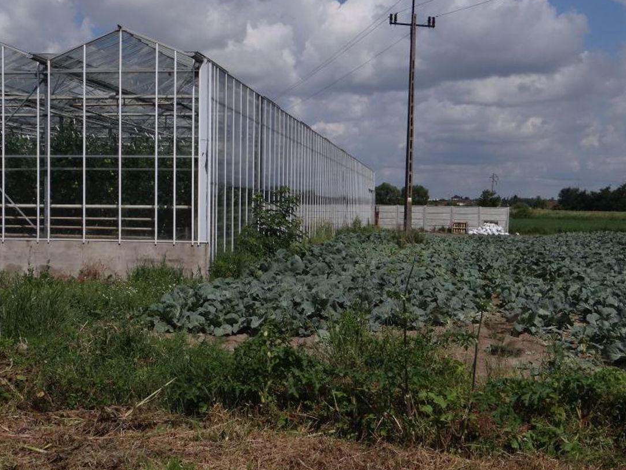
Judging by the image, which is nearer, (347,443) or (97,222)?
(347,443)

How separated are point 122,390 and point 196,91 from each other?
1011cm

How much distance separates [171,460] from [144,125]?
52.7 feet

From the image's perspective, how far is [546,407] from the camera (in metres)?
5.98

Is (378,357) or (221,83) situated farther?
(221,83)

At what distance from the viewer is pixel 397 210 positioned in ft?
188

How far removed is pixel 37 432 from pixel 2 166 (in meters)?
11.7

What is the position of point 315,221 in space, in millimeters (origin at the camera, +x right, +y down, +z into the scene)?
(107, -533, 29639)

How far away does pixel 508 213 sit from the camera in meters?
57.9

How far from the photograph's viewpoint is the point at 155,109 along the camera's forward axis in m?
16.5

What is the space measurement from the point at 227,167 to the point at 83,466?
12142mm

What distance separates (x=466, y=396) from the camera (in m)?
5.97

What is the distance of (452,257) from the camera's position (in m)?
17.5

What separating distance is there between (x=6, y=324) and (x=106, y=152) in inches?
329

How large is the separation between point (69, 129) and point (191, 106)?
2783mm

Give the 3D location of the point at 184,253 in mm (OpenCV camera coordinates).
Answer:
(-2726, 398, 15313)

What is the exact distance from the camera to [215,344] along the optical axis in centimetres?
792

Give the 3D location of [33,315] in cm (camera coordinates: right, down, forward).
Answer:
(-327, 94, 849)

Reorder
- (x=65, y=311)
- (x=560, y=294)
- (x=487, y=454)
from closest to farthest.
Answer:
(x=487, y=454) < (x=65, y=311) < (x=560, y=294)

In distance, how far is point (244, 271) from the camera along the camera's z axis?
47.7ft

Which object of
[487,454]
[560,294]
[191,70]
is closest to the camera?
[487,454]

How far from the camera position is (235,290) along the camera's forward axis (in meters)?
10.6

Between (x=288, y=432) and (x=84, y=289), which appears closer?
(x=288, y=432)
